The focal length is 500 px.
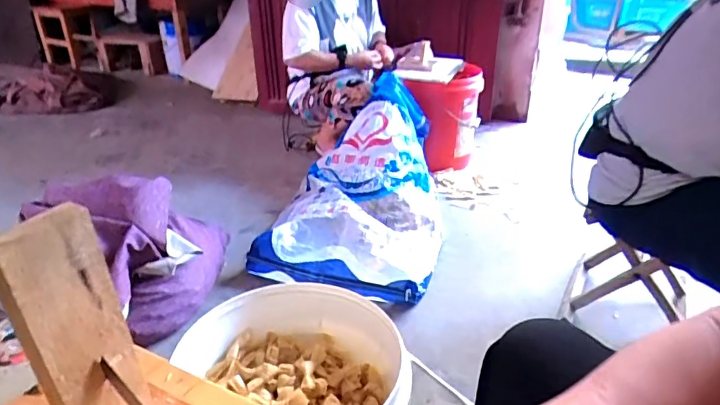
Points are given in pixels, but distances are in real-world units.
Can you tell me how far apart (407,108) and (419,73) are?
0.21 m

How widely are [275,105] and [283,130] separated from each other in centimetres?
41.3

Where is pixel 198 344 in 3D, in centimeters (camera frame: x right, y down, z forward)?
(-24.5, 21.5, 76.2)

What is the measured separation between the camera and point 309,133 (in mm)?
2286

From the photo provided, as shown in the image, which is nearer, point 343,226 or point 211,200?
point 343,226

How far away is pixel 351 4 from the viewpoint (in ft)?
6.31

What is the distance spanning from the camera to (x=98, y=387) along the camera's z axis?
351 millimetres

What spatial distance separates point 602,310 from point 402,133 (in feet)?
2.52

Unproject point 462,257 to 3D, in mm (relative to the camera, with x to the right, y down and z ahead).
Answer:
(291, 155, 1431)

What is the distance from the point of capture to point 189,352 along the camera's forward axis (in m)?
0.76

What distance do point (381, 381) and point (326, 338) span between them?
113 mm

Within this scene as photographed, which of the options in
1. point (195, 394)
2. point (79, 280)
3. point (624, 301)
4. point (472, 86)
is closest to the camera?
point (79, 280)

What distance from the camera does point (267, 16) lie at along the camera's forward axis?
2.30m

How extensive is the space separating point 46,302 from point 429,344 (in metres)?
0.93

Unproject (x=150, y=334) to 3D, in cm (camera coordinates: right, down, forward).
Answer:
(-46.3, 29.2, 111.5)

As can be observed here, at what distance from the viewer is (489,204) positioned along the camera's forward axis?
1.78 m

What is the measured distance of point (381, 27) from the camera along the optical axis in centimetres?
216.4

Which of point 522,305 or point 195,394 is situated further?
point 522,305

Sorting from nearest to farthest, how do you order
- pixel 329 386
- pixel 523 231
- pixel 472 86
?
pixel 329 386
pixel 523 231
pixel 472 86

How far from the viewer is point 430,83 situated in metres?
1.86

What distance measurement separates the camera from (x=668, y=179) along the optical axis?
0.86 metres

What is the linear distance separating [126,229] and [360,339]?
61.3 centimetres
